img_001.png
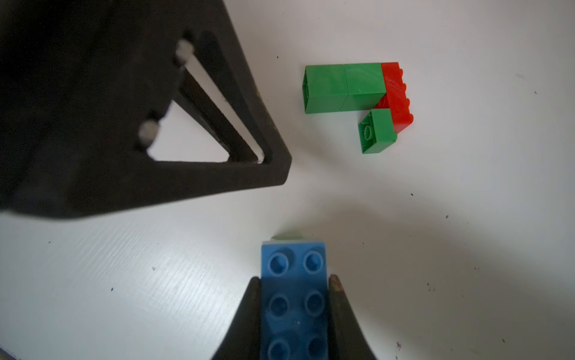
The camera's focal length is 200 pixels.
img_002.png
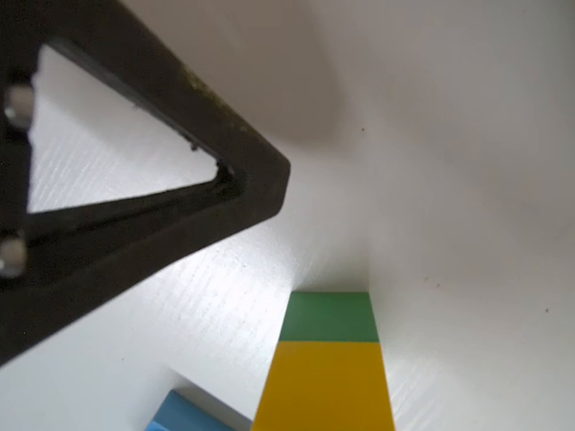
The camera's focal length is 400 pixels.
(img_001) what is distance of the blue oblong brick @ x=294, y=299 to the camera 8.4 centimeters
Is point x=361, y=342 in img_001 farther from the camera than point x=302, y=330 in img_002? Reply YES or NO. NO
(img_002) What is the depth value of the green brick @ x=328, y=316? 13.5 centimeters
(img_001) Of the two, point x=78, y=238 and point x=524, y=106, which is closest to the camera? point x=78, y=238
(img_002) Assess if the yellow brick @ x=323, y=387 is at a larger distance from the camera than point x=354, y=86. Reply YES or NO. NO
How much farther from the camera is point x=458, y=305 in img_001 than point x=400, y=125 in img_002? 5.5 centimeters
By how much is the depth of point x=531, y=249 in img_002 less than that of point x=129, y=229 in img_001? 3.7 centimeters
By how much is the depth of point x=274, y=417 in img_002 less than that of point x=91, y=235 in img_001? 9.2 centimeters
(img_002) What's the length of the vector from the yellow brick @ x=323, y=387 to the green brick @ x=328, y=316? 3.9 centimeters
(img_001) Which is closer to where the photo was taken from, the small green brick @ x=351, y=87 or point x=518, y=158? the small green brick @ x=351, y=87
